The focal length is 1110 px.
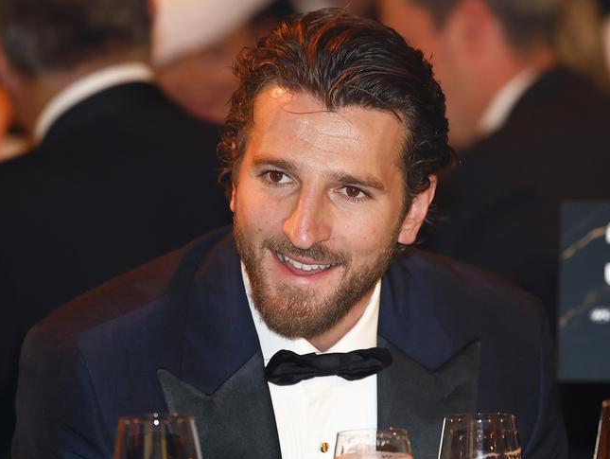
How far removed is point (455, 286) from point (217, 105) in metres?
1.80

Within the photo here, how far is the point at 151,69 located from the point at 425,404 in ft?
5.78

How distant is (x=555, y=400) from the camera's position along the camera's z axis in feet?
9.60

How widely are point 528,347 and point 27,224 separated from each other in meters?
1.59

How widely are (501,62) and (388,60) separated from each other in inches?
94.1

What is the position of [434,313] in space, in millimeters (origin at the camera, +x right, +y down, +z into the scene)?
(329, 214, 2822)

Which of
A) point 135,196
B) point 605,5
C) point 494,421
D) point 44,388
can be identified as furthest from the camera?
point 605,5

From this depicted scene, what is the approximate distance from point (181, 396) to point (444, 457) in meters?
0.73

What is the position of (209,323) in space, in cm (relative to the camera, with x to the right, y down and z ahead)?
(-22, 21, 254)

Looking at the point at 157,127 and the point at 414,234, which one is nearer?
the point at 414,234

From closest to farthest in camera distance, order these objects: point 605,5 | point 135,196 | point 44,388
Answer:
point 44,388
point 135,196
point 605,5

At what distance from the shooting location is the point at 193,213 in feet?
11.9

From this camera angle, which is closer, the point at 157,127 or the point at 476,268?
the point at 476,268

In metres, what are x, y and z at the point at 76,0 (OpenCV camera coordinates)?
(-0.75, -0.75, 3.63)

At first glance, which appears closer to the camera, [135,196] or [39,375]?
[39,375]

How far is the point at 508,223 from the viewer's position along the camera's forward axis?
4.64 meters

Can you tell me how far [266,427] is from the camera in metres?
2.42

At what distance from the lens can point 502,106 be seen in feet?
15.7

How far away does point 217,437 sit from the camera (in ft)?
7.81

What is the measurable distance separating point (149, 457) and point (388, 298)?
50.2 inches

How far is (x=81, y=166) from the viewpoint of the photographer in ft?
11.6

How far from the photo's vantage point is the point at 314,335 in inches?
100

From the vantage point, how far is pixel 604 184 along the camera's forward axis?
15.6ft
